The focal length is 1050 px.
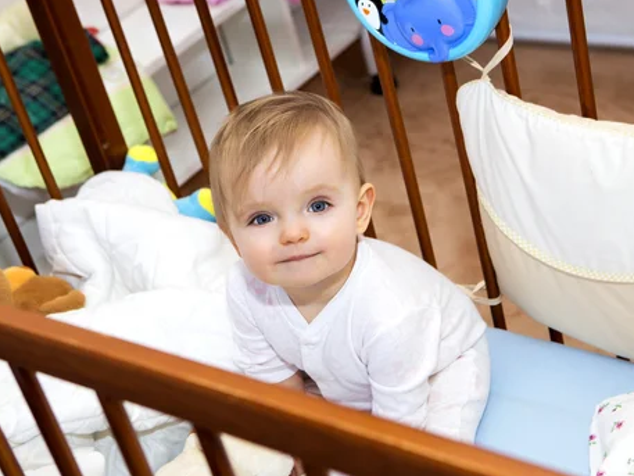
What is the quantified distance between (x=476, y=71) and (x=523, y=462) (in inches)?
80.9

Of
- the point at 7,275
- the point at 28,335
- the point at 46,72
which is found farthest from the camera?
the point at 46,72

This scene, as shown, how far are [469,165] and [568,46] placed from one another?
1384 mm

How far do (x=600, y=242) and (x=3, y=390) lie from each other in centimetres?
71

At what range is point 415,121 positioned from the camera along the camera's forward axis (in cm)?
243

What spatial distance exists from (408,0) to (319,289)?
328mm

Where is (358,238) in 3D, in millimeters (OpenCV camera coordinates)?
(47, 0, 1182)

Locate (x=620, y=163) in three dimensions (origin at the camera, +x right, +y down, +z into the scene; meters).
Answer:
(0.31, -0.08, 1.07)

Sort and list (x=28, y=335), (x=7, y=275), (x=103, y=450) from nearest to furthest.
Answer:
1. (x=28, y=335)
2. (x=103, y=450)
3. (x=7, y=275)

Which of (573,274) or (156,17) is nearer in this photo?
(573,274)

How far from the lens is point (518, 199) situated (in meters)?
1.18

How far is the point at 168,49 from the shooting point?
1495 mm

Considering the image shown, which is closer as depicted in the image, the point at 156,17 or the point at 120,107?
the point at 156,17

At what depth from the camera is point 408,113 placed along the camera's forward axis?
2462mm

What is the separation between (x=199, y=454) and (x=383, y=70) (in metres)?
0.50

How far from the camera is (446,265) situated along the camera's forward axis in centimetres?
198

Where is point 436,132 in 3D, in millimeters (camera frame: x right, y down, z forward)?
(268, -237, 2371)

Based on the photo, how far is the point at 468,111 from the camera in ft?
3.93

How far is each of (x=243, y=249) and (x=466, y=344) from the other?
294 millimetres

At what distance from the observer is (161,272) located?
4.74ft

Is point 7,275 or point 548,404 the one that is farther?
point 7,275

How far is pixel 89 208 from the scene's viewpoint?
1.55 m

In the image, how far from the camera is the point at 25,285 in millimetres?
1494
